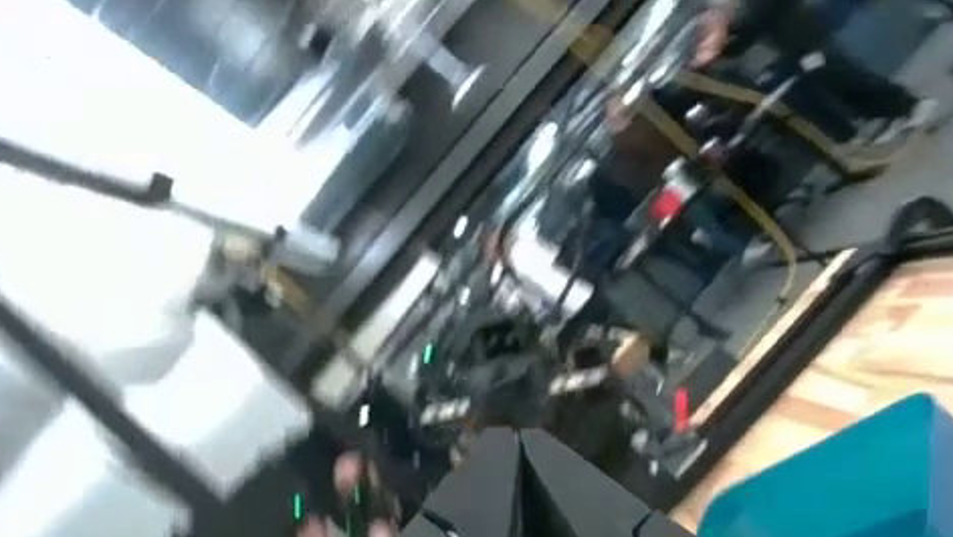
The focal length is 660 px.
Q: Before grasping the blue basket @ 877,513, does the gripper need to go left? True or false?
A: false
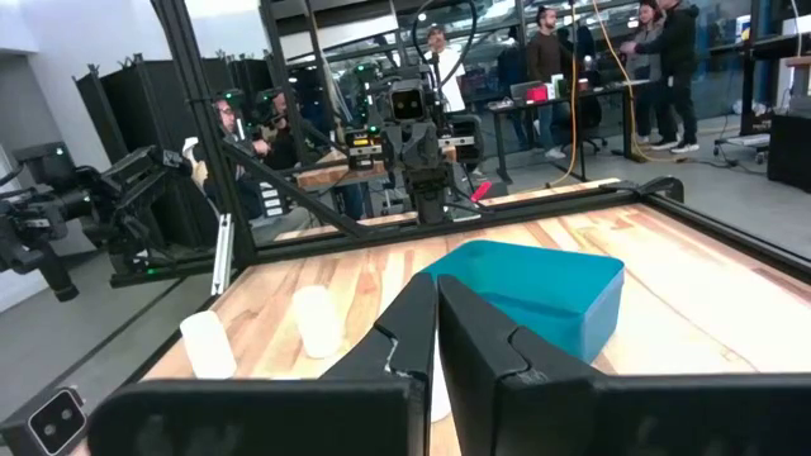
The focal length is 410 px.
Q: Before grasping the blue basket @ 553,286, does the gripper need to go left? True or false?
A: false
